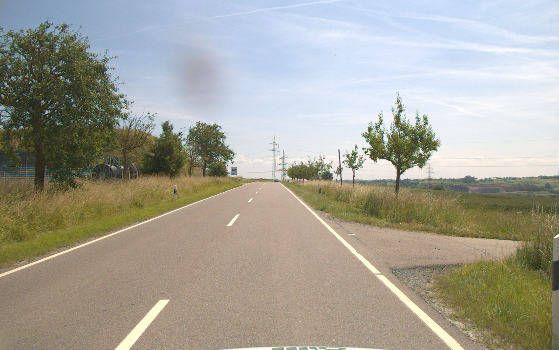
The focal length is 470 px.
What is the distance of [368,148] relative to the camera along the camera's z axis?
21.0 metres

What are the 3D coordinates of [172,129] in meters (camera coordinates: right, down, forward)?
(-9.45, -3.46, 39.70)

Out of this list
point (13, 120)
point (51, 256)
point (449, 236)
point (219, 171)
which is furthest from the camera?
point (219, 171)

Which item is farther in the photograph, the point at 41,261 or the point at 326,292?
the point at 41,261

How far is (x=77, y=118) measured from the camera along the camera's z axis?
16.3 metres

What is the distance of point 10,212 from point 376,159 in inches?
586

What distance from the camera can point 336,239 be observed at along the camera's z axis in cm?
1146

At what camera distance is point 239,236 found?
11805mm

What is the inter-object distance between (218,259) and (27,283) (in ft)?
10.1

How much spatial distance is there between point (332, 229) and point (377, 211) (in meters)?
5.97

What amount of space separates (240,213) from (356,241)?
333 inches

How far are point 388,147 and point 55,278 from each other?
15.6m

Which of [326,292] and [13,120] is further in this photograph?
[13,120]

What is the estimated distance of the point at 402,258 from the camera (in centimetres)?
899

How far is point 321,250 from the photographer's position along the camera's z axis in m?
9.60

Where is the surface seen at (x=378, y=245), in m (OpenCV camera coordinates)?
(2.11, 1.57, 10.56)

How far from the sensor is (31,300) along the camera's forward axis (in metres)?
5.85

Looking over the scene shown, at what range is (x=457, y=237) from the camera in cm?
1370

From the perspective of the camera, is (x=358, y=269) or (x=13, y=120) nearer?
(x=358, y=269)

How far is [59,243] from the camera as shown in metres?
11.0

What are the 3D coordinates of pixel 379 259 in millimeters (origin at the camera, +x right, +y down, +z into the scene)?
(1772, 1539, 8693)

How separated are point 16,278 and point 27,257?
2174mm

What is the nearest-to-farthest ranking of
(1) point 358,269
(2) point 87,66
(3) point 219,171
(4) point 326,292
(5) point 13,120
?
(4) point 326,292 → (1) point 358,269 → (5) point 13,120 → (2) point 87,66 → (3) point 219,171
